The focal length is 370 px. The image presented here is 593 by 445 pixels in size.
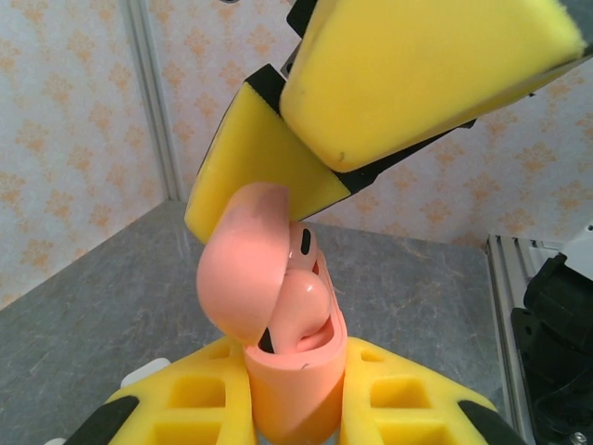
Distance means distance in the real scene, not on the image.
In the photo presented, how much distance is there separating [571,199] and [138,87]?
2.854 feet

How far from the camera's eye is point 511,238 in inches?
26.94

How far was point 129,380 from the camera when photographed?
16.26 inches

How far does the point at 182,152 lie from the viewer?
2.852 feet

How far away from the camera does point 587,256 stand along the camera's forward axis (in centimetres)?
35.1

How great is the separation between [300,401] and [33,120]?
708mm

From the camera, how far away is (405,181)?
2.328 ft

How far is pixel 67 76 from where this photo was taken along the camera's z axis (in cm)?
63.6

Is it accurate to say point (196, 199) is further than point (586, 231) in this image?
No

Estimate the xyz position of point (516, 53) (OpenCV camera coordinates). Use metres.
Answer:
(0.029, -0.022, 0.047)

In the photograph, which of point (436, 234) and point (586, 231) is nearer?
point (586, 231)

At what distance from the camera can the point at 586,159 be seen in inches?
23.08

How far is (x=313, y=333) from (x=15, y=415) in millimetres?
497

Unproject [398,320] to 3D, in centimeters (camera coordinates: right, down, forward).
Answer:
(15.1, 13.7, 51.4)

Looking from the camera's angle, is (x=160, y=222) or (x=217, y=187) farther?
(x=160, y=222)

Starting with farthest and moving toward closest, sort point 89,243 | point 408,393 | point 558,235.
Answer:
point 89,243 > point 558,235 > point 408,393

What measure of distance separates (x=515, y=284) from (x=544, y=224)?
163 mm

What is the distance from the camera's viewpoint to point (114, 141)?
75.2cm

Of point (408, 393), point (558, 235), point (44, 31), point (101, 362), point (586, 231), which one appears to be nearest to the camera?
point (408, 393)

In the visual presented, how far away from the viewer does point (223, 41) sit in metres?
0.709

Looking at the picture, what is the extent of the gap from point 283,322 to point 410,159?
67.1 cm

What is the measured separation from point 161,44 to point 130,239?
0.410 metres

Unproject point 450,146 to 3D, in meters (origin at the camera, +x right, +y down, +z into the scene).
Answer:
(0.284, -0.137, 0.649)
